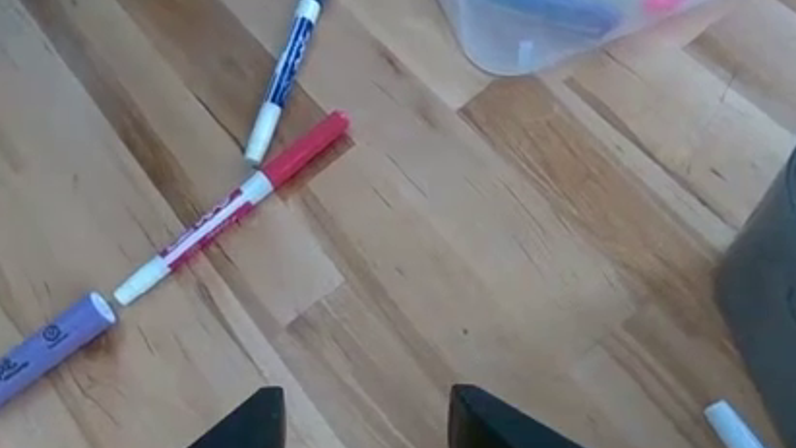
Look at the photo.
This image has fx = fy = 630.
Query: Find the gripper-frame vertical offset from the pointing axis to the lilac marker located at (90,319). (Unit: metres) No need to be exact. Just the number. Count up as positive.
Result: -0.05
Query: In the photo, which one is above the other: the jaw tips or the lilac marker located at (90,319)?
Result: the lilac marker located at (90,319)
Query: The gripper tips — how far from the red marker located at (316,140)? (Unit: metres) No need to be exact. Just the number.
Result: 0.21
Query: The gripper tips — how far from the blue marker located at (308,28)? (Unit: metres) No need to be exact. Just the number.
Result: 0.26
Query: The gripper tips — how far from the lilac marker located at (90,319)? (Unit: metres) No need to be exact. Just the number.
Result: 0.21
